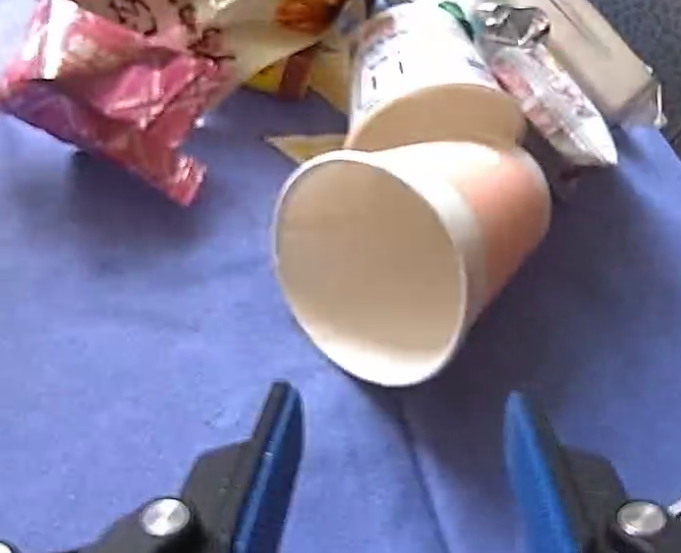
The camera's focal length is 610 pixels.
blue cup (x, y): Not in frame
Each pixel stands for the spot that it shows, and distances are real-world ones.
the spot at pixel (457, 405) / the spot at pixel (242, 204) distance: 10.4 cm
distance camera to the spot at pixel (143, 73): 18.2 cm
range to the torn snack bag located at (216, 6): 20.3 cm
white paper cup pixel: (393, 256)
